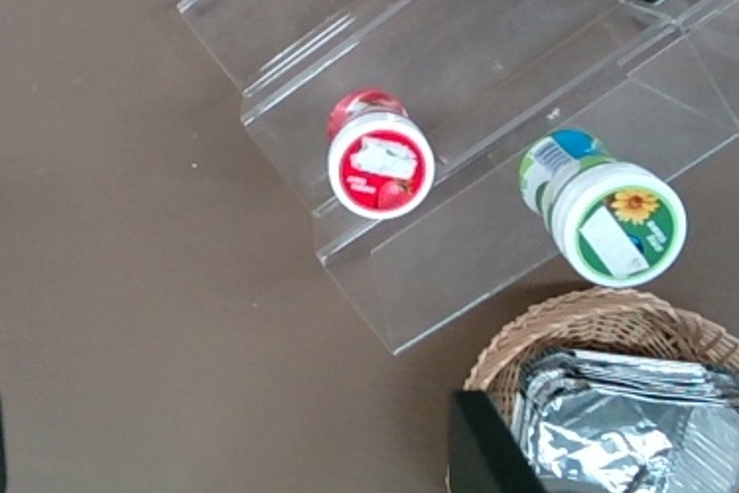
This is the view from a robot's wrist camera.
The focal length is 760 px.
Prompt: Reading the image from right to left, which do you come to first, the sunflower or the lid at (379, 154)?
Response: the sunflower

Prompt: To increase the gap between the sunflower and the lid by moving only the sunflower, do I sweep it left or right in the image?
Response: right

